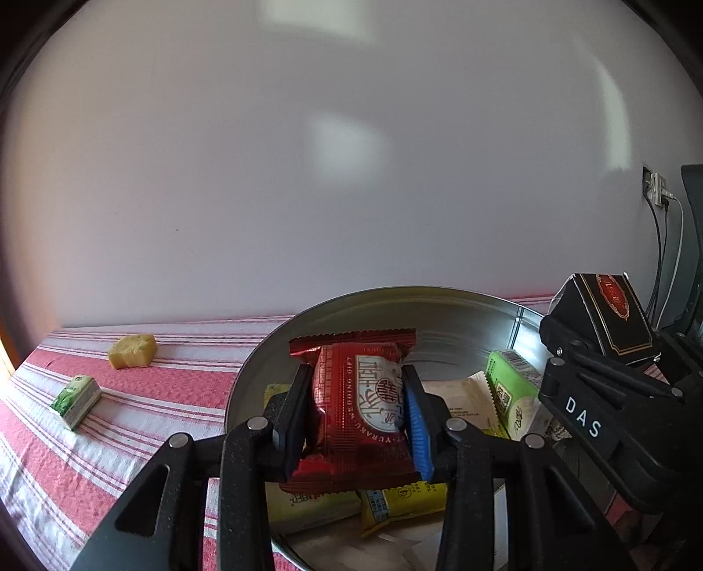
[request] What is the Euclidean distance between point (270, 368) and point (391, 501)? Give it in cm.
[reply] Around 12.3 centimetres.
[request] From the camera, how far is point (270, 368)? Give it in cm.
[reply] Around 18.7 centimetres.
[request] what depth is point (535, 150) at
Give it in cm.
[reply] Around 27.0 centimetres.
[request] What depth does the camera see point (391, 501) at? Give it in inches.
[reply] Around 4.5 inches.
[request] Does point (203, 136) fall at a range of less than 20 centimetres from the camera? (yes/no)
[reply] No.
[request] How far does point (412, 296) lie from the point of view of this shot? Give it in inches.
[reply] Around 10.2 inches.
